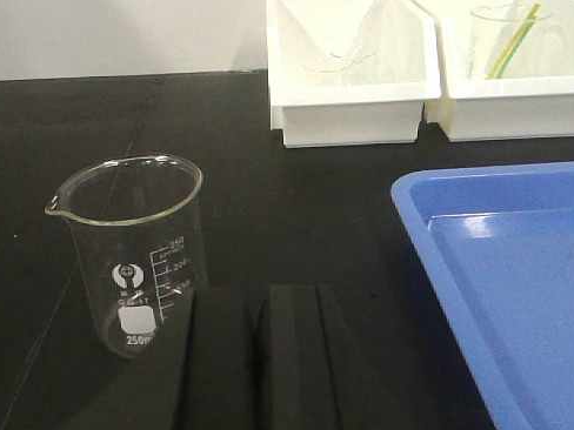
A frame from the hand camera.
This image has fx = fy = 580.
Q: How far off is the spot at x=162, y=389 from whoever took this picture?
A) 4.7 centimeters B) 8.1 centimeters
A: B
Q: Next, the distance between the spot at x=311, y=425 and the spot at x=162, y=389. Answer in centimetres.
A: 2.1 centimeters
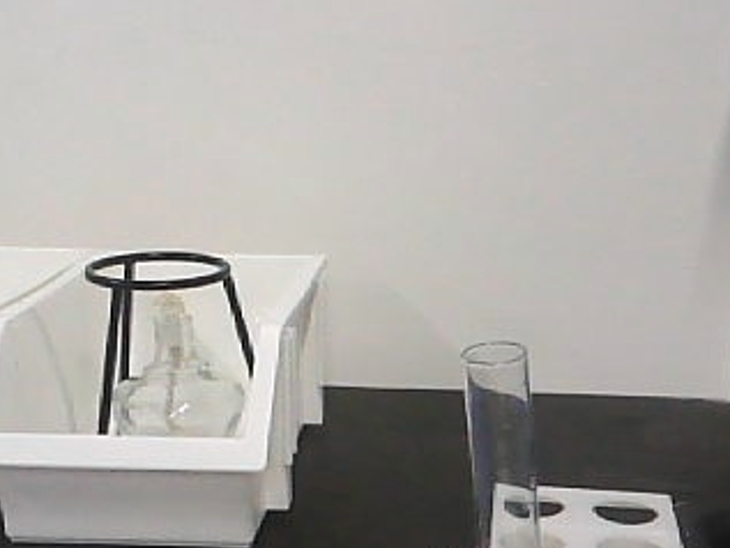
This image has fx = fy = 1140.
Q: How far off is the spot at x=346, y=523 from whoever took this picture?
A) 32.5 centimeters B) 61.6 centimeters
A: B
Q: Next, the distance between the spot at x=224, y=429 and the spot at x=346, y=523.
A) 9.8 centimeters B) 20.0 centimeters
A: A
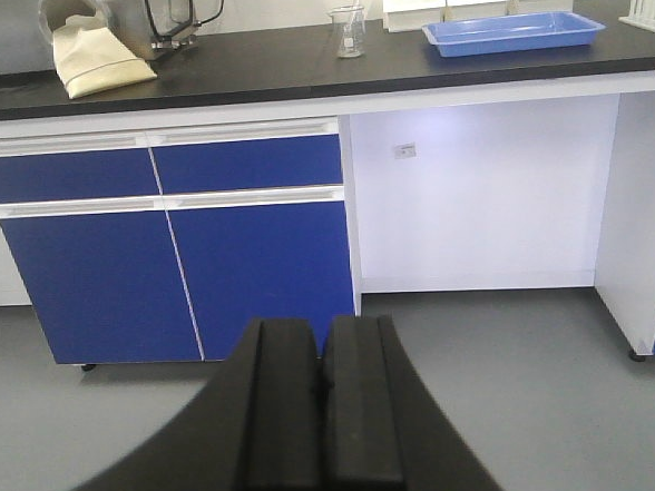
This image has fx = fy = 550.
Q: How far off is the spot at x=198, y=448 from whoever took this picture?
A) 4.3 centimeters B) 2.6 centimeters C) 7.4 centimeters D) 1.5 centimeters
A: C
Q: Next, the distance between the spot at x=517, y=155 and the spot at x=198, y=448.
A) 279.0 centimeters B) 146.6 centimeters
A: B
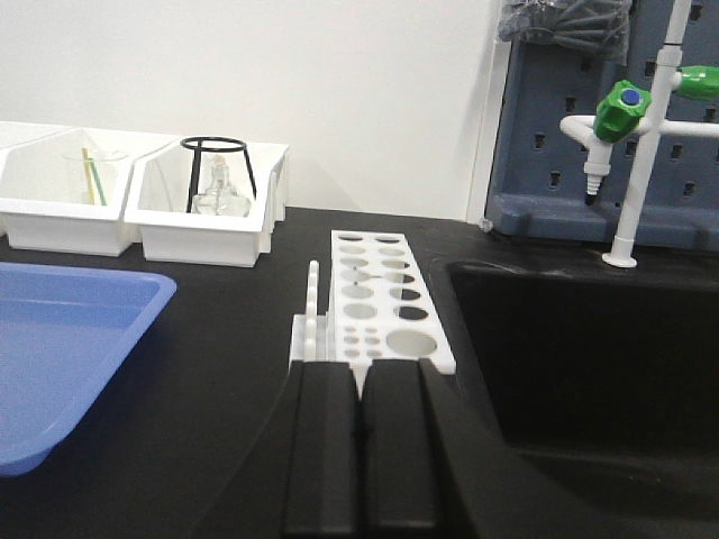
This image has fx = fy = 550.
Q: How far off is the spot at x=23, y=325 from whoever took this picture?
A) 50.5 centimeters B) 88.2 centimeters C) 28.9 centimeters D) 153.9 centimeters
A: A
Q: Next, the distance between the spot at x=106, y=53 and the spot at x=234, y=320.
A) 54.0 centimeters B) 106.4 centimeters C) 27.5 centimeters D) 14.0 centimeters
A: A
